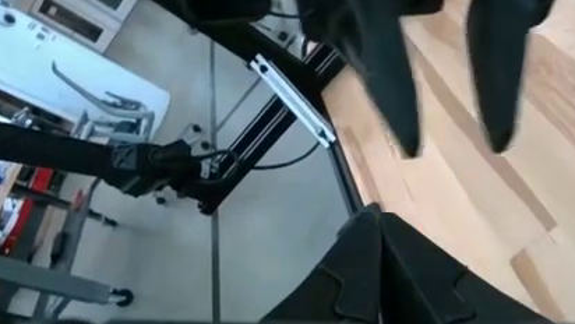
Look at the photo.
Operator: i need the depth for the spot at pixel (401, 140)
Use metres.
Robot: 0.115 m.
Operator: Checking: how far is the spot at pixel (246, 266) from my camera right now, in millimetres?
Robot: 2296 mm.
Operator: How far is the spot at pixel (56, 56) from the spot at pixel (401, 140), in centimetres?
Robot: 411.0 cm.
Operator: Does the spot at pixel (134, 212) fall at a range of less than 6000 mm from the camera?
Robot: Yep.
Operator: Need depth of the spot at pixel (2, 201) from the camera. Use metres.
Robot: 3.332 m.
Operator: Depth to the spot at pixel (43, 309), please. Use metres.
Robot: 3.356 m.
